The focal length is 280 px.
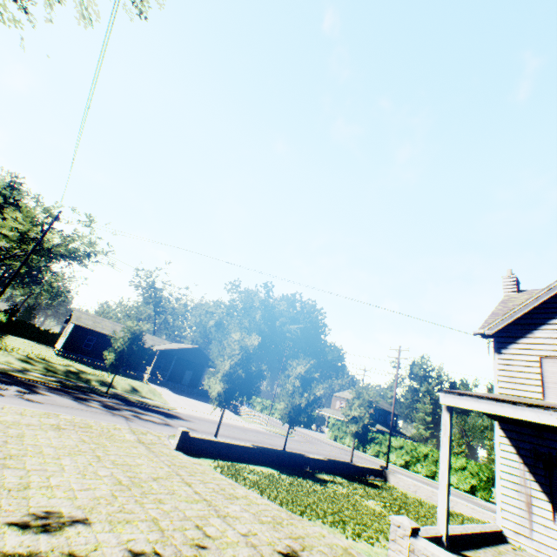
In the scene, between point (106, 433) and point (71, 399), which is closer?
point (106, 433)

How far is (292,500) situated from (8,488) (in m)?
8.05

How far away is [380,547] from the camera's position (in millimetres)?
6961

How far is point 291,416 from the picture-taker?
2112cm

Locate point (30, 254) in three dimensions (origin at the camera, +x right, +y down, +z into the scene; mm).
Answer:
(-18680, -1799, 20938)

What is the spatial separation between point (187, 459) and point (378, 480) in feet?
58.6

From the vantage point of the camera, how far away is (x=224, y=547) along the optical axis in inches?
188

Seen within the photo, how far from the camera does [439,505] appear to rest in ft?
22.1

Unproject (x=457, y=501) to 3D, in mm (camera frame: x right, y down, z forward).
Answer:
(12412, 15493, 19328)

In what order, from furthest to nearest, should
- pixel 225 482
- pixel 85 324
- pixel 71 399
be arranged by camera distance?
1. pixel 85 324
2. pixel 71 399
3. pixel 225 482

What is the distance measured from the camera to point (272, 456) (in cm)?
1658

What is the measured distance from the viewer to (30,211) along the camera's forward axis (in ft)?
78.2

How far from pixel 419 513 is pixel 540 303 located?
1065cm

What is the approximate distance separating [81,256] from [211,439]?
77.5 feet

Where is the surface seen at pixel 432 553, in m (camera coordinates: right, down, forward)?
(2.87, 5.15, 5.21)

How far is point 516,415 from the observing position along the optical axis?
6363 millimetres

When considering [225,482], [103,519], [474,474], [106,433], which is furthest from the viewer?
[474,474]

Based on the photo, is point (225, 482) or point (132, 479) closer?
point (132, 479)

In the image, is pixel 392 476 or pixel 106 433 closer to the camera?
pixel 106 433

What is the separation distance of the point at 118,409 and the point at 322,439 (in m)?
33.9

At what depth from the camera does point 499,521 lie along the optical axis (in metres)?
9.19

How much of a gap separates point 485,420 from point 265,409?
6403 centimetres

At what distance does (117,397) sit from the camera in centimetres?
2272
